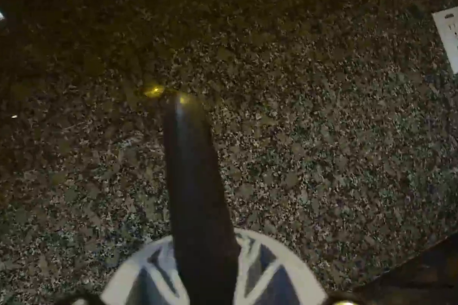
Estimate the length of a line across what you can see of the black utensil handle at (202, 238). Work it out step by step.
Real span ≈ 1.7 cm
Opposite edges: (173, 245), (234, 231)
Span in pixels = √((234 - 173)² + (245 - 231)²) = 63 px
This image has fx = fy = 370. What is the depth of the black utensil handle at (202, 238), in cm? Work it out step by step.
Distance from the camera = focal length · real span / span in pixels = 370 · 1.7 / 63 = 10.0 cm
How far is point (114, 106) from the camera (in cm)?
49.2
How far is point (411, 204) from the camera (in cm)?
57.1
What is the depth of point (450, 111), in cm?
60.3
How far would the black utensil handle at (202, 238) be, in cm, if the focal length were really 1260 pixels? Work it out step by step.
Distance from the camera = focal length · real span / span in pixels = 1260 · 1.7 / 63 = 34.0 cm
